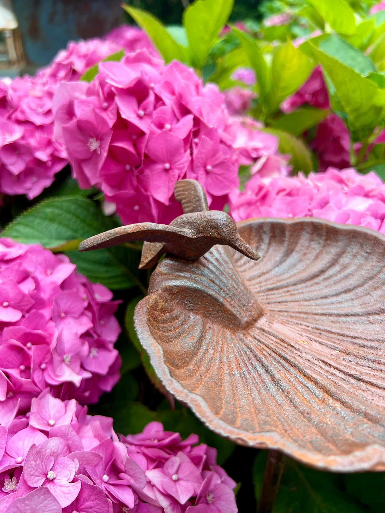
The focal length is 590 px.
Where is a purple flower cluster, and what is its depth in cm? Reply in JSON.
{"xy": [153, 137], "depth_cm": 42.6}
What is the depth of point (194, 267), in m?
0.374
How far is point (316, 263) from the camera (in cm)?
41.7
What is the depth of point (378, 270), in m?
0.393
